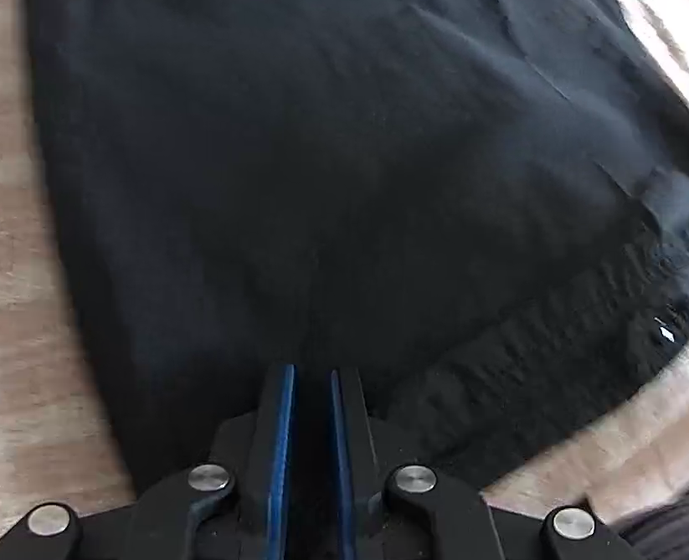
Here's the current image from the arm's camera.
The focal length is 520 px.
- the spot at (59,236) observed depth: 0.128m
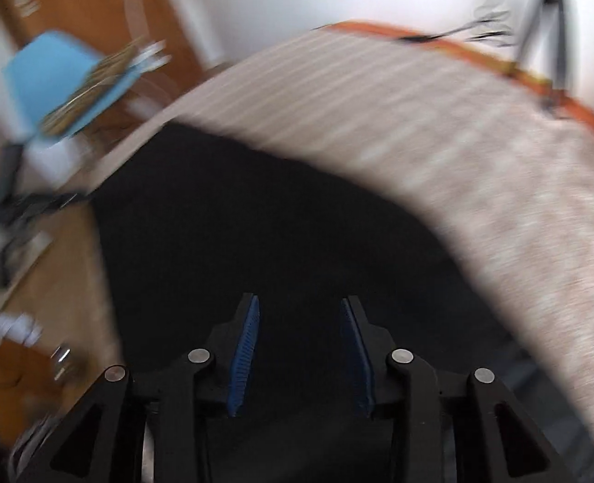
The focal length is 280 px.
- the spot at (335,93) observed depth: 0.319m
